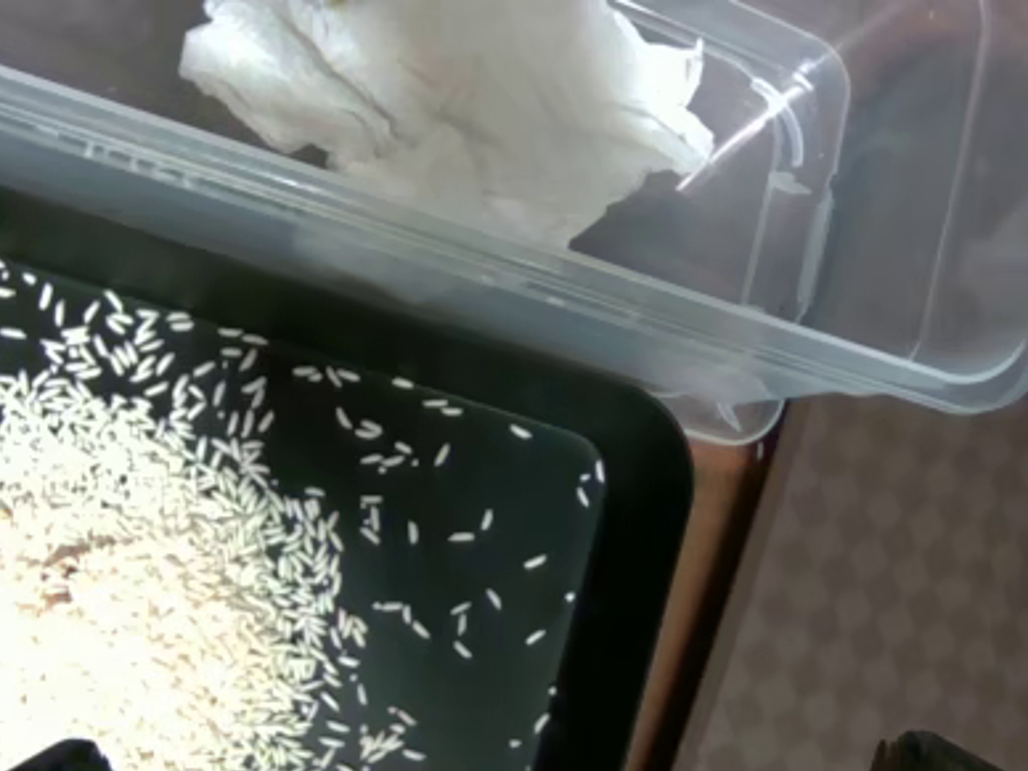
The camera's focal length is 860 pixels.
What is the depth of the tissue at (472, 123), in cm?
24.3
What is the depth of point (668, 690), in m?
0.27
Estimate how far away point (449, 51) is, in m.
0.23
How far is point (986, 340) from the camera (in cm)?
18.9
